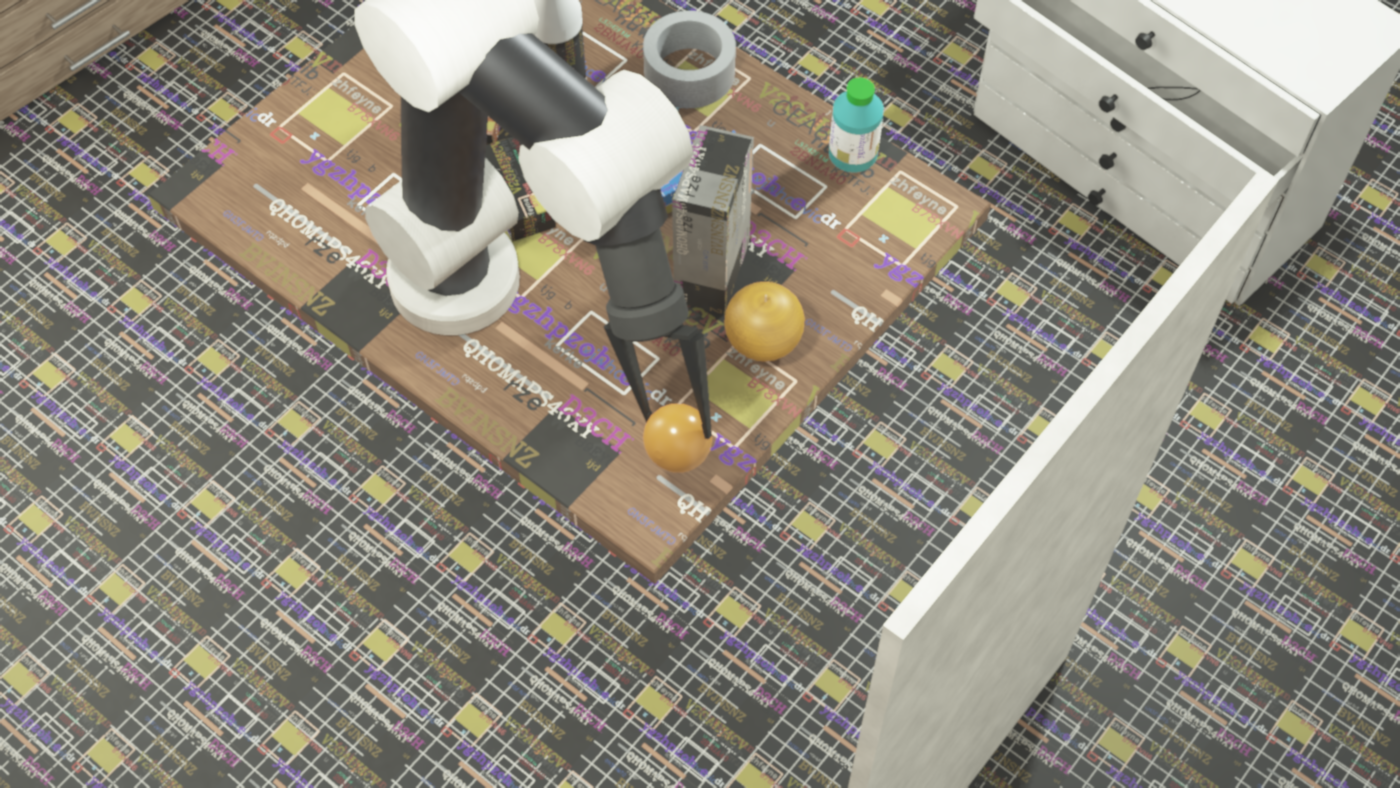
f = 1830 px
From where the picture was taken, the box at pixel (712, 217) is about 1.83m away.
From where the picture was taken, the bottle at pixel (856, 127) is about 2.01m away.
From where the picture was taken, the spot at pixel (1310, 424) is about 2.94m away.
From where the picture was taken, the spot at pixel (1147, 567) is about 2.81m away.
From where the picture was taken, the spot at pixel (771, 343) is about 1.89m away.
